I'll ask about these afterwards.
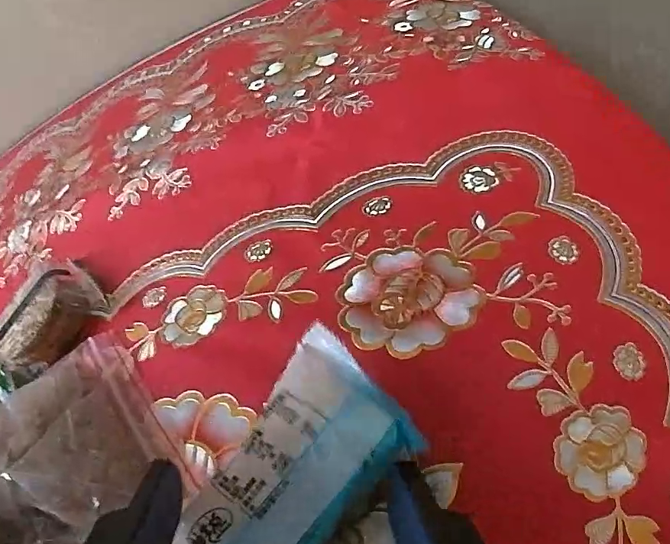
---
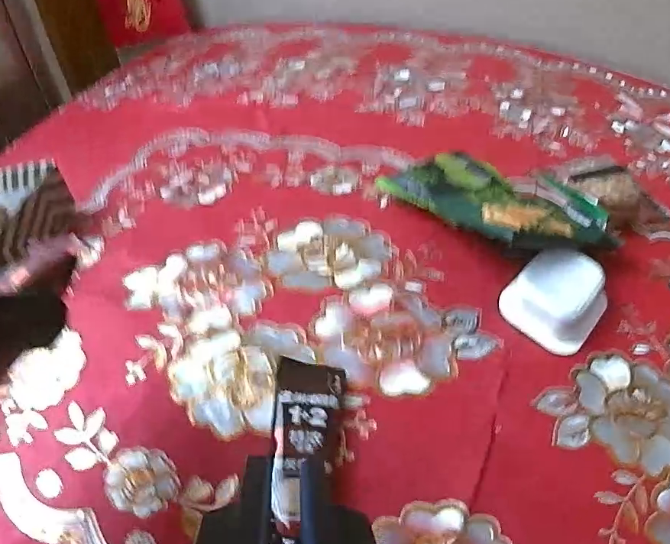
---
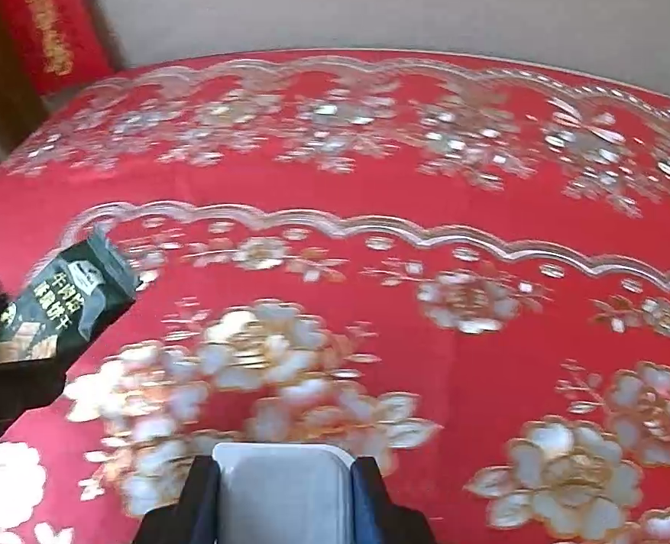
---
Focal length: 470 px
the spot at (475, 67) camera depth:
445mm.
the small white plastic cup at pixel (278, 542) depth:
93mm.
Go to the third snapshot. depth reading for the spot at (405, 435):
187mm.
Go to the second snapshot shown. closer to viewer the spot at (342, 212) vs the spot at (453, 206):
The spot at (453, 206).
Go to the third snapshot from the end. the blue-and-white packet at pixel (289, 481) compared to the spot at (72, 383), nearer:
The blue-and-white packet at pixel (289, 481).
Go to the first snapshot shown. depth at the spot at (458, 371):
137mm.
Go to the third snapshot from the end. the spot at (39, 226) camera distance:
275mm.
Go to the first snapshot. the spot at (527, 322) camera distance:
140mm.
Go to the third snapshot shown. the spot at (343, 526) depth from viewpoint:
96mm.
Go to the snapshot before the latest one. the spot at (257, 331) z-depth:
201mm.
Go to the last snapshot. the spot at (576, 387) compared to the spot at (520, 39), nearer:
The spot at (576, 387).
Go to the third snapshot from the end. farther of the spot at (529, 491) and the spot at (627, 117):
The spot at (627, 117).
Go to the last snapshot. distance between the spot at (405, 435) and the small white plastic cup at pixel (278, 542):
103mm.
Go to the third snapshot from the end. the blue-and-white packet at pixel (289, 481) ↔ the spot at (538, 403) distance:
74mm.
